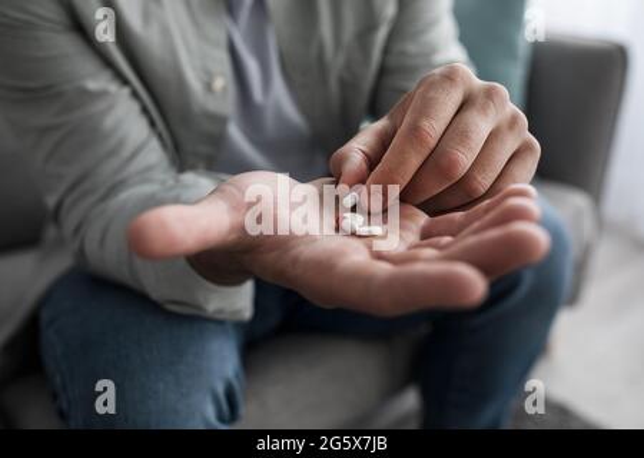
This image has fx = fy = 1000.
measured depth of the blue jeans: 78.1 cm
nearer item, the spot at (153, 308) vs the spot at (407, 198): The spot at (407, 198)
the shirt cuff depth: 74.7 cm
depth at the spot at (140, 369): 75.3 cm
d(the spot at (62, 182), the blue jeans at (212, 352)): 18.1 cm
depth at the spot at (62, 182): 79.9 cm
